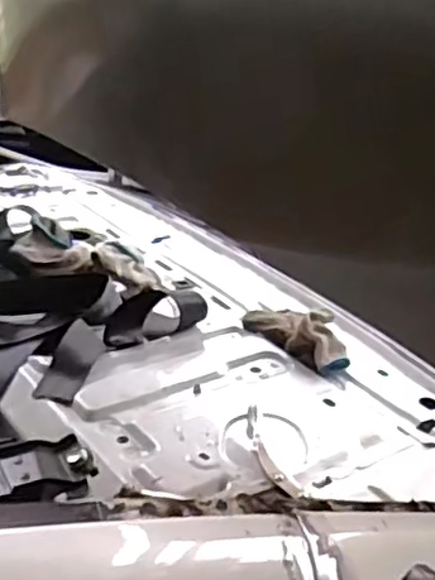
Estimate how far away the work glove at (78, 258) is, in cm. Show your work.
Opposite edges: (14, 241), (163, 288)
Real span ≈ 21.6 cm
Span in the image = √((163 - 14)² + (288 - 241)²) = 156 px
Focal length ≈ 720 px
Distance = focal length · real span / span in the image = 720 · 21.6 / 156 = 99.7 cm
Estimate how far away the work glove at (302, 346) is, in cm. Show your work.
Opposite edges: (253, 310), (347, 367)
Real span ≈ 13.6 cm
Span in the image = √((347 - 253)² + (367 - 310)²) = 110 px
Distance = focal length · real span / span in the image = 720 · 13.6 / 110 = 89.0 cm
